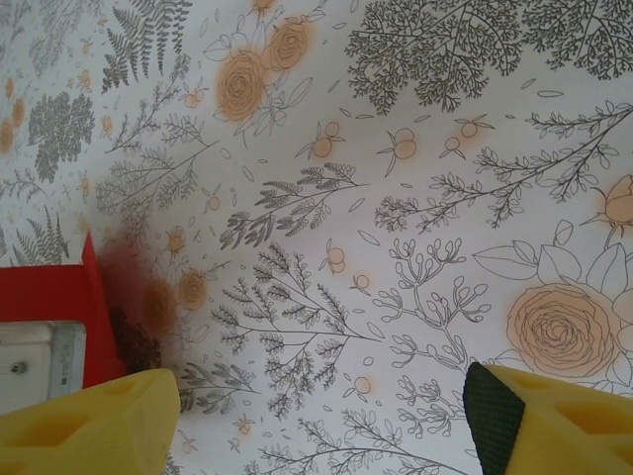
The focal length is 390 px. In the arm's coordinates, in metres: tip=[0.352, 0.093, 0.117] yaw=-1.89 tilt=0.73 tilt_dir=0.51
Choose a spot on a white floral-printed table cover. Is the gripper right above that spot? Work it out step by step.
White floral-printed table cover: at (348, 200)
Going straight down, the gripper lands at: (443, 317)
Offset right in the picture ≈ -0.049 m
Offset up in the picture ≈ 0.058 m
Picture right, in the arm's axes = (cos(yaw), sin(yaw)) = (cos(-1.89), sin(-1.89)) = (-0.314, -0.949)
Picture up, in the arm's axes = (-sin(yaw), cos(yaw)) = (0.949, -0.314)
Move = offset right × picture right + offset up × picture up = -0.049 × (-0.314, -0.949) + 0.058 × (0.949, -0.314) = (0.070, 0.028) m
New position = tip + move = (0.352, 0.093) + (0.070, 0.028) = (0.422, 0.121) m
Length of the move = √(0.070² + 0.028²) = 0.075 m
Lined up (within 0.02 m)? 0.075 ≥ 0.02, so no
